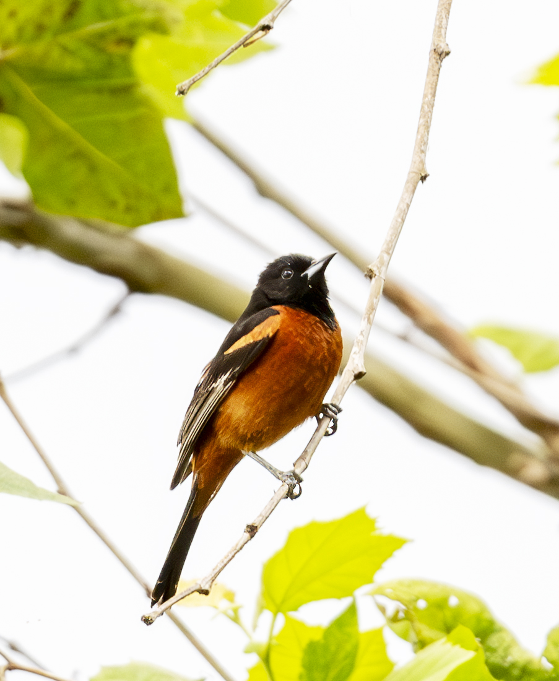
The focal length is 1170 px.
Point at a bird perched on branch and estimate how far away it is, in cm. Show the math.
Location: (255, 392)
Edges: (151, 605), (329, 256)
Size in the image = sqrt((329 - 151)^2 + (605 - 256)^2) = 392 px
Actual size: about 15.5 cm
Depth = focal length * actual size / size in the image = 1170 * 15.5 / 392 = 46.3 cm
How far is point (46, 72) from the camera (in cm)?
36.8
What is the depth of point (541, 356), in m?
0.42
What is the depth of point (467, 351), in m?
0.45
